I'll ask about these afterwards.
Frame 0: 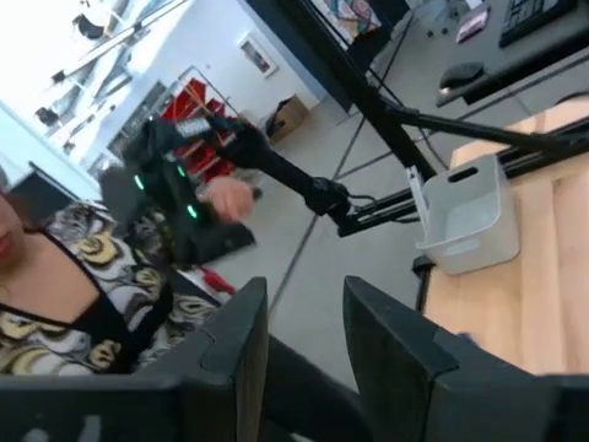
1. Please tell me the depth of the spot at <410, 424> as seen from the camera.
Approx. 2.7 in.
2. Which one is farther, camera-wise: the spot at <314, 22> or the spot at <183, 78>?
The spot at <183, 78>.
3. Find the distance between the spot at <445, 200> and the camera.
Approx. 30.6 in.
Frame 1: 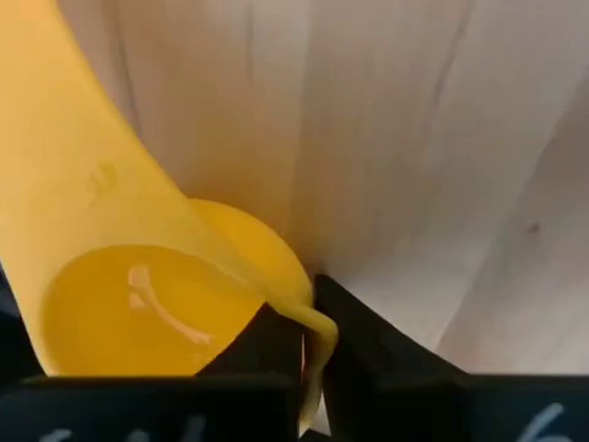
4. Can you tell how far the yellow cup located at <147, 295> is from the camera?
Approx. 4.1 in.
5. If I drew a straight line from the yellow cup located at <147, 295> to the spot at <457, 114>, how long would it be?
Approx. 3.3 in.
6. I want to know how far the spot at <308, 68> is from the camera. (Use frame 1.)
Approx. 2.9 in.
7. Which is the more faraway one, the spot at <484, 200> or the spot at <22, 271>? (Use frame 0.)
The spot at <484, 200>.
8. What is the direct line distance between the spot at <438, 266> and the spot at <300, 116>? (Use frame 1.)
Approx. 1.8 in.
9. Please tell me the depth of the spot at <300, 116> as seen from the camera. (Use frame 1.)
Approx. 3.1 in.
